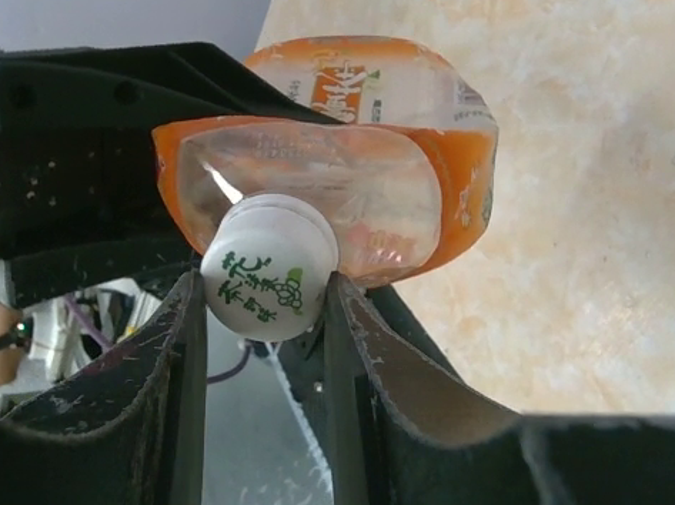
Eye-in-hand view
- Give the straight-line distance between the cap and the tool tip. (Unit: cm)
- ~1.3 cm
